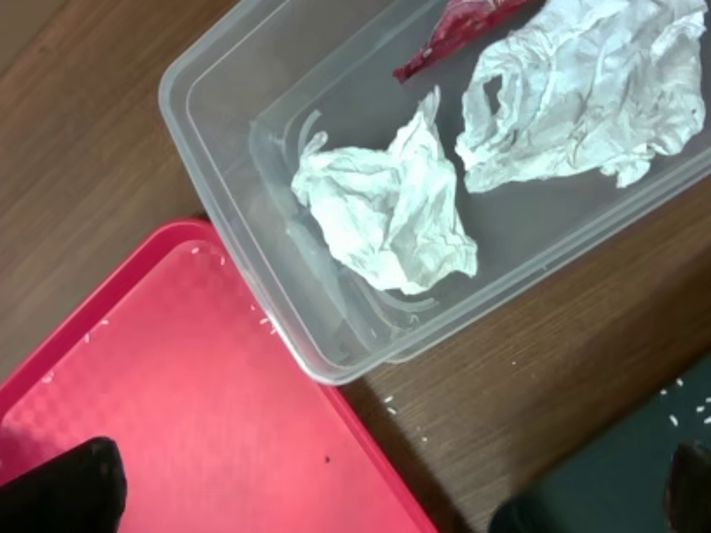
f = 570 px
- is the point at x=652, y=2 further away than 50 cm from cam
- no
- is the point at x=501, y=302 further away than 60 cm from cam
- no
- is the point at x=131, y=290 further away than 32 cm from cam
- yes
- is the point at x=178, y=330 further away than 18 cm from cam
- yes
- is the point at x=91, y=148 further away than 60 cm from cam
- no
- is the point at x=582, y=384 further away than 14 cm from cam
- yes
